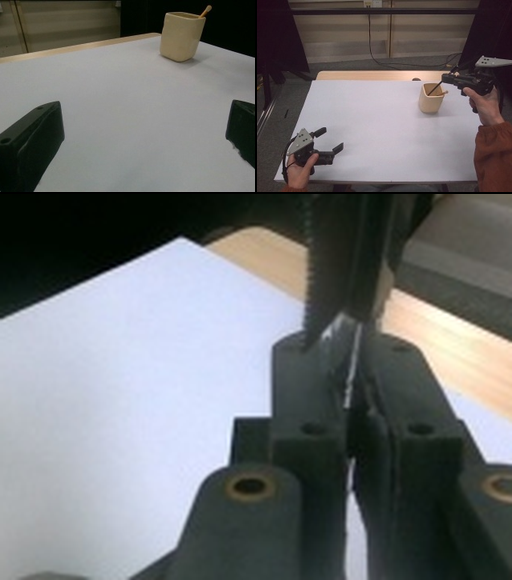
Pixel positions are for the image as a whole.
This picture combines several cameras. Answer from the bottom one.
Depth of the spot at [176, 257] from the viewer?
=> 70.2 cm
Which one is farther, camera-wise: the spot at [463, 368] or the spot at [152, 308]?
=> the spot at [152, 308]
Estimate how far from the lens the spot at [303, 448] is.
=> 7.9 cm
